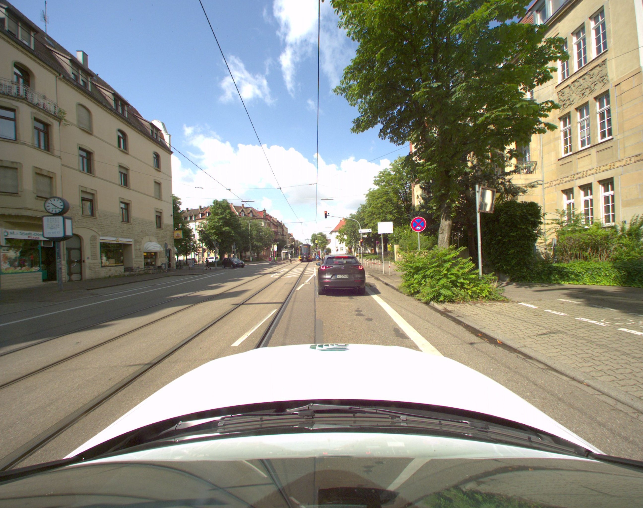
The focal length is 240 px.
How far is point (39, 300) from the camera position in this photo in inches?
437

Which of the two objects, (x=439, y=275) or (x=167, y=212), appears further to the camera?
(x=167, y=212)

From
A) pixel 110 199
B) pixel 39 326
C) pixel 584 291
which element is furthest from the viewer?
pixel 110 199

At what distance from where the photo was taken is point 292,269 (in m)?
24.4

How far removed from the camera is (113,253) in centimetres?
2783

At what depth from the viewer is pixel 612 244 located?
10.7 metres

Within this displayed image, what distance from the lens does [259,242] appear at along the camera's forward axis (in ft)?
217

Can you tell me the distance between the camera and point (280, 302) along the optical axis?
7.67 m

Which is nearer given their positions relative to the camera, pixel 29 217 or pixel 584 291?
pixel 584 291

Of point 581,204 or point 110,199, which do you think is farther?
point 110,199

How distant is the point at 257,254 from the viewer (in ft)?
247

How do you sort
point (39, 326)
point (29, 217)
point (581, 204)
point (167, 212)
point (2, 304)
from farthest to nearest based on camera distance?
point (167, 212) → point (29, 217) → point (581, 204) → point (2, 304) → point (39, 326)

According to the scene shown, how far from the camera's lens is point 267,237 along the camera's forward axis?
7383 cm

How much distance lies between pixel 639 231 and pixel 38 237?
32340 millimetres

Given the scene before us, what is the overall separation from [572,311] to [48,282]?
2649cm

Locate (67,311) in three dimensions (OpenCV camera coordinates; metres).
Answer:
(-8.95, 2.01, 8.34)

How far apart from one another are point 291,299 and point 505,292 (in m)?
6.97

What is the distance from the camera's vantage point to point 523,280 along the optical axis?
30.9 feet

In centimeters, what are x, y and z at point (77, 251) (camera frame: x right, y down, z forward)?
(-1946, -10, 1880)

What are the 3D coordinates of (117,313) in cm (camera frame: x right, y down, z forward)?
(-624, 180, 721)

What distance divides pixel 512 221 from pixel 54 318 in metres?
15.5

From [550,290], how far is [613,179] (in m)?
8.44

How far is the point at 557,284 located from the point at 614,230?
19.9 feet
